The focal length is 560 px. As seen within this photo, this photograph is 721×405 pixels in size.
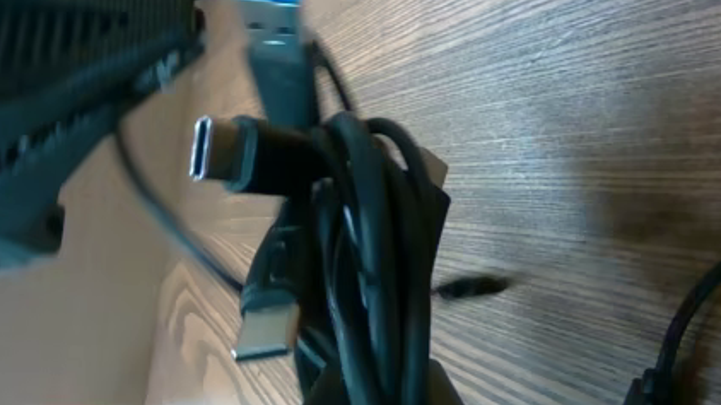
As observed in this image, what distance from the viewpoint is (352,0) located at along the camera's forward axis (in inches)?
13.84

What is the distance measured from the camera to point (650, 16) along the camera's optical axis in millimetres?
156

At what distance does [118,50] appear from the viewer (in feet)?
0.44

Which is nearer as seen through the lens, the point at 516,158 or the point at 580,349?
the point at 580,349

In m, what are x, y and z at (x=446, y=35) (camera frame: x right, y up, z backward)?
(0.040, 0.077, -0.250)

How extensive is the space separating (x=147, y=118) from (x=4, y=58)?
2.429 ft

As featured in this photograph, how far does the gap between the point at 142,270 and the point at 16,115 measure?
0.76m

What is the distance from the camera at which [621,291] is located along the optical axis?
0.15m

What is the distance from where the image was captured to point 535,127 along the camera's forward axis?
0.19 metres

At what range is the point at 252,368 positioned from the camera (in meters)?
0.44

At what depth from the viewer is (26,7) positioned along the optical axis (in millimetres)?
134

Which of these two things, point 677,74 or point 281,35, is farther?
point 677,74

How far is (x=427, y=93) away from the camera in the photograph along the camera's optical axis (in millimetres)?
259

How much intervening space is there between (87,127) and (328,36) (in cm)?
26.0

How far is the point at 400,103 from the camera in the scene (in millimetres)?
281

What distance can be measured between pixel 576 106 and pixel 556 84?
13mm

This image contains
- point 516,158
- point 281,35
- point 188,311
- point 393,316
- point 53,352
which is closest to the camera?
point 393,316

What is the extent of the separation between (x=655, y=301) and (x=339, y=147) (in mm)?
101

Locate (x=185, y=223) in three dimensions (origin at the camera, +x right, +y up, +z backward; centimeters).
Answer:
(-23.0, -2.6, -74.7)

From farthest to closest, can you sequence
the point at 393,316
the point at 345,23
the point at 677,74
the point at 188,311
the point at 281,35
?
the point at 188,311 → the point at 345,23 → the point at 677,74 → the point at 281,35 → the point at 393,316

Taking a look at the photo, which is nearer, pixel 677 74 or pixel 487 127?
pixel 677 74

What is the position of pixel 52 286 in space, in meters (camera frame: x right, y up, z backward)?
(-0.425, -0.115, -0.789)

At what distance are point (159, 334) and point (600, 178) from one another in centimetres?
76.8
